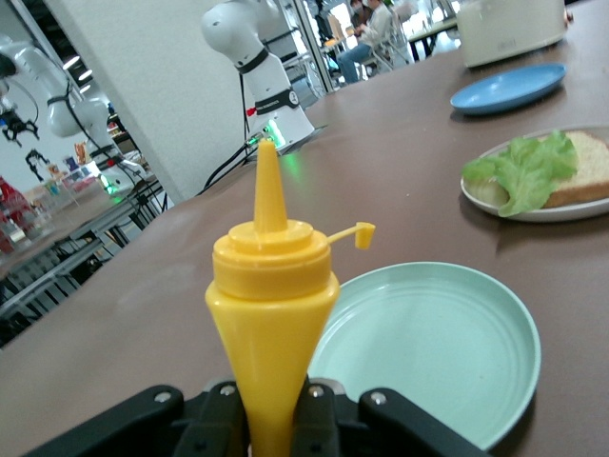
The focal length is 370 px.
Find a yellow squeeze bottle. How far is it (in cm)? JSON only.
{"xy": [271, 294], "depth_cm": 10.6}
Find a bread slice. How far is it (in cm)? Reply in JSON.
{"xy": [588, 185], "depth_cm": 36.3}
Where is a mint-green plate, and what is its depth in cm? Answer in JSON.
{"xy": [434, 332], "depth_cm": 30.5}
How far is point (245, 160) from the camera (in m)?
1.123
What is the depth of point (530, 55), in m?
0.905
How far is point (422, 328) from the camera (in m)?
0.313
